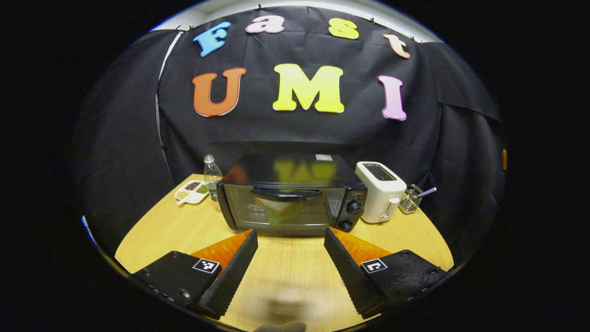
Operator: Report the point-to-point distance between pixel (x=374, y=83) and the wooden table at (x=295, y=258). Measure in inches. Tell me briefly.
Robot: Pixel (x=374, y=83) and the wooden table at (x=295, y=258) sit about 34.2 inches from each other.
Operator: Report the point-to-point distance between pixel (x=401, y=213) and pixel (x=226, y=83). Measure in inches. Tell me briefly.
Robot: Pixel (x=401, y=213) and pixel (x=226, y=83) sit about 38.1 inches from each other.
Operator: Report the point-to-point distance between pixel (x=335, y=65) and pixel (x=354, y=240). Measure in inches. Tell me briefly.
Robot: Pixel (x=335, y=65) and pixel (x=354, y=240) sit about 30.3 inches from each other.
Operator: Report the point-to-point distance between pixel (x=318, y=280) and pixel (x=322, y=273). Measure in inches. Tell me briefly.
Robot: Pixel (x=318, y=280) and pixel (x=322, y=273) sit about 0.9 inches from each other.
